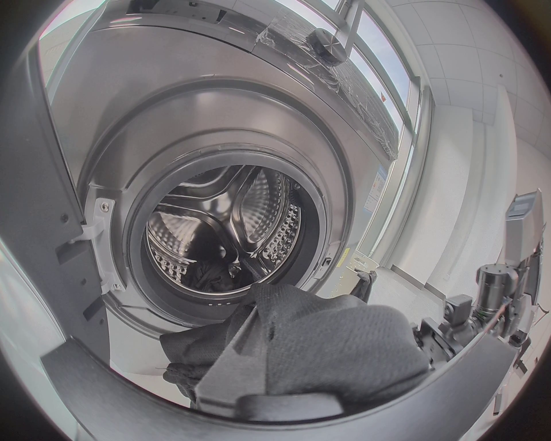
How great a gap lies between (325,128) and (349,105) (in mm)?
60

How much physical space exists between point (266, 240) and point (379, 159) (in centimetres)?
46.8

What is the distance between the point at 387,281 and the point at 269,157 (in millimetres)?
2048

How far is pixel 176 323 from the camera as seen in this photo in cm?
19.5

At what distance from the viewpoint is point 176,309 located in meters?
0.194

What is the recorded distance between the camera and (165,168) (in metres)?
0.121

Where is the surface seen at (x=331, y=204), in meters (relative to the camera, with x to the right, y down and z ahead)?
(0.100, -0.028, 0.255)

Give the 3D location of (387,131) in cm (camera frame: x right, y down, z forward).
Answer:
(23.9, -18.8, 23.9)

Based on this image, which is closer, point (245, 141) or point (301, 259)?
point (245, 141)

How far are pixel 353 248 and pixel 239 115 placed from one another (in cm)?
36.8

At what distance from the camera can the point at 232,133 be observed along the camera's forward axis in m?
0.140

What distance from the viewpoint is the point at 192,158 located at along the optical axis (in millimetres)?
129

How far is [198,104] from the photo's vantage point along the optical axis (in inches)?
4.37

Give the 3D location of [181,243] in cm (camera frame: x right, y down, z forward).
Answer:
(-30.5, 7.7, 43.6)

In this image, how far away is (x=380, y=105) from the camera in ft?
0.697

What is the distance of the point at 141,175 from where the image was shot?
113mm

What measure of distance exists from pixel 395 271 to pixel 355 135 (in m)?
2.455

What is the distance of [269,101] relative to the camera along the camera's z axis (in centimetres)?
13.8

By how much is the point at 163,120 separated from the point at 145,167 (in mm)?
49

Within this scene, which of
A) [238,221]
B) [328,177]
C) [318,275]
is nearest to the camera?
[328,177]

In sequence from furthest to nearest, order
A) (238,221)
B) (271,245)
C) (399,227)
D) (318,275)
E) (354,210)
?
1. (399,227)
2. (271,245)
3. (238,221)
4. (318,275)
5. (354,210)

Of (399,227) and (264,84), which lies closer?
(264,84)

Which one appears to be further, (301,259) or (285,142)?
(301,259)
